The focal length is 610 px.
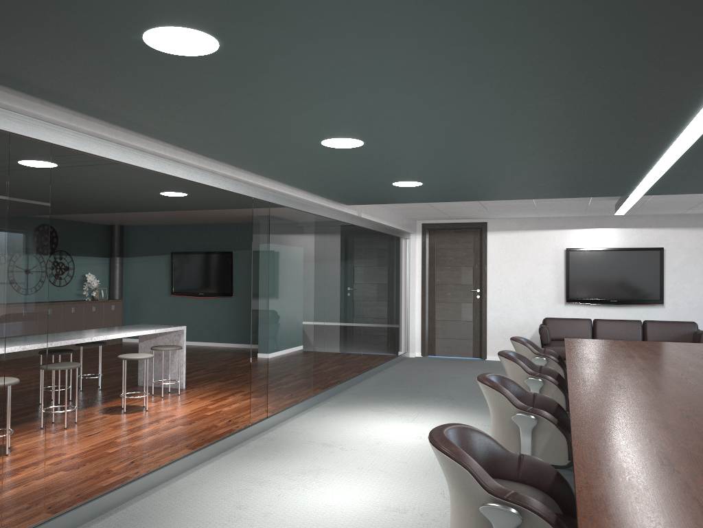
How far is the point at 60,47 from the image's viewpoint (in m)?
2.09

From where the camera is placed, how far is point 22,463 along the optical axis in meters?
2.76

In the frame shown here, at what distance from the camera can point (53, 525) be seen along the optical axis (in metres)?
2.89

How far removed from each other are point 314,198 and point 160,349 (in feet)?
7.44

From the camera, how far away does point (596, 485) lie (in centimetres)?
161

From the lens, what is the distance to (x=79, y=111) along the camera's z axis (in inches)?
116

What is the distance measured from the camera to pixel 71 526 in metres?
3.00

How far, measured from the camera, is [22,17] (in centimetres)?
185

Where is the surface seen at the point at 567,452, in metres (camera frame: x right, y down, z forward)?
(0.98, 0.86, 2.77)

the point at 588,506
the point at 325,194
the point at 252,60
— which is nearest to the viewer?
the point at 588,506

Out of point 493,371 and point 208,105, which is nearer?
point 208,105

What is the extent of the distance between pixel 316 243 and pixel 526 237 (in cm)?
444

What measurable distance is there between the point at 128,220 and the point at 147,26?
9261mm

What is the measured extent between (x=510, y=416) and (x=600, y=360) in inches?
60.8

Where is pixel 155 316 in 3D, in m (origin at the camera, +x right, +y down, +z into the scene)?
(-3.69, 0.99, 11.45)

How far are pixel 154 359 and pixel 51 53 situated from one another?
4747mm

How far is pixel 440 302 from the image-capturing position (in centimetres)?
977

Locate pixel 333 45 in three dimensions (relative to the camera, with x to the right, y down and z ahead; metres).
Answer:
(-0.06, -0.74, 2.05)

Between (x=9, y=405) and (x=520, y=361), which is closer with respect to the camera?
(x=9, y=405)

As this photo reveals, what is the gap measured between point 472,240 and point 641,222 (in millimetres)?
2430

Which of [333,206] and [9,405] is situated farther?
[333,206]

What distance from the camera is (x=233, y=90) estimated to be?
2552 mm

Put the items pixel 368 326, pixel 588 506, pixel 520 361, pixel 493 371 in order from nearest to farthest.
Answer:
1. pixel 588 506
2. pixel 520 361
3. pixel 368 326
4. pixel 493 371
